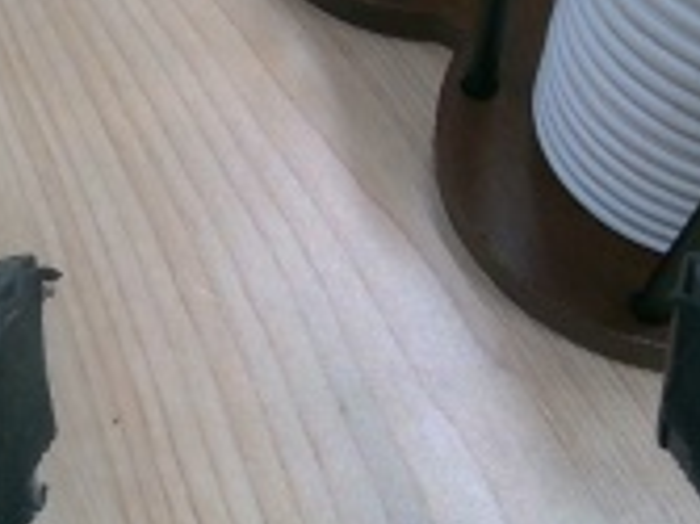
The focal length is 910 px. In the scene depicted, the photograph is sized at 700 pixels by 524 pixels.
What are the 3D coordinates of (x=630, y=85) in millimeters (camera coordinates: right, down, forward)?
(49, -31, 164)

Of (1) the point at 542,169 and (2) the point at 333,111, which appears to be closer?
(1) the point at 542,169

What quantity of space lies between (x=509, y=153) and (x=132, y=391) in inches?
3.80

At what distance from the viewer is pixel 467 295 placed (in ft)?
0.653

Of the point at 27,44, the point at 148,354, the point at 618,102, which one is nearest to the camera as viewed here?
the point at 618,102

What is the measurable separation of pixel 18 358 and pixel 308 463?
10.1 centimetres

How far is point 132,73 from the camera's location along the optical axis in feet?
0.759

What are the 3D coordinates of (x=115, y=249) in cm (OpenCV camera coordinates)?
(-5.4, -0.3, 20.6)

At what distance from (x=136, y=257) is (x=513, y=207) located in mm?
84

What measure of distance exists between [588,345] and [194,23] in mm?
130

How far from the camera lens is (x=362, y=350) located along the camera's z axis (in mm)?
193

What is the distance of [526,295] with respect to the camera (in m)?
0.191

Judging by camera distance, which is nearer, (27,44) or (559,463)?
(559,463)

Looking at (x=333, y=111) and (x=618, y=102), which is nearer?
(x=618, y=102)

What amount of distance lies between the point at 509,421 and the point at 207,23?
0.130 metres

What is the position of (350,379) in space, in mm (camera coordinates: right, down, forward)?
(0, 24, 190)

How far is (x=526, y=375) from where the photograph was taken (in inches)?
7.48

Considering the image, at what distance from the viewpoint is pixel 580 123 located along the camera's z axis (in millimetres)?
183

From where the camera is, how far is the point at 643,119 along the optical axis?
0.543ft

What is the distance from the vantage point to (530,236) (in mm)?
194

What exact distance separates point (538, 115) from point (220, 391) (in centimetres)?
9.1

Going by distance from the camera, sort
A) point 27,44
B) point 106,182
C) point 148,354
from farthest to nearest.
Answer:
1. point 27,44
2. point 106,182
3. point 148,354

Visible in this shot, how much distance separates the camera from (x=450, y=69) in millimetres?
216
